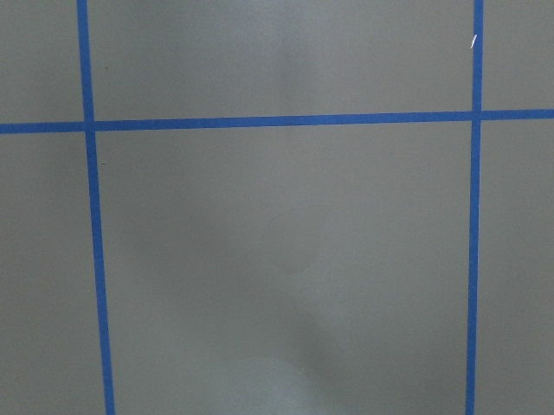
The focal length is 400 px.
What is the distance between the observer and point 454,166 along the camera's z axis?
1.392 feet

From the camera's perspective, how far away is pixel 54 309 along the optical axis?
0.424m

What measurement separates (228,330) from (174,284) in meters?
0.077

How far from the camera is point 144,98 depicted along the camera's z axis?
0.405 meters

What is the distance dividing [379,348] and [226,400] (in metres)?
0.179

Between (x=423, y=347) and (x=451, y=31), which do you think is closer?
(x=451, y=31)

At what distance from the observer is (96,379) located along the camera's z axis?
1.423ft

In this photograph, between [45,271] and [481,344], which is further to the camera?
[481,344]

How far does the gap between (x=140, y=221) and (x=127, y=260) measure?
0.144 ft

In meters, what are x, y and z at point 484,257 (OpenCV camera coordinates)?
(0.225, 0.056, 0.436)

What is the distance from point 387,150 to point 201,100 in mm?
199

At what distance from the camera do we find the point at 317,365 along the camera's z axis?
0.442 m

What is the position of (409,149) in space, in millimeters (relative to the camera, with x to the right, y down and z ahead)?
(138, -60, 421)

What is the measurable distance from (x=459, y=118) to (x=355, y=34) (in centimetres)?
13.9

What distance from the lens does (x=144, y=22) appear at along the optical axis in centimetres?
39.7

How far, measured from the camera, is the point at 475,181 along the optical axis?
42.7cm

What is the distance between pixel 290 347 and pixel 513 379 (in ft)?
0.846

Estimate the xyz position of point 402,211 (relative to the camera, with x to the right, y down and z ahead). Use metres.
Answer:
(0.132, 0.006, 0.427)

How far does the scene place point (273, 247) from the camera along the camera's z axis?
426 millimetres

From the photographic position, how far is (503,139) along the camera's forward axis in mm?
423
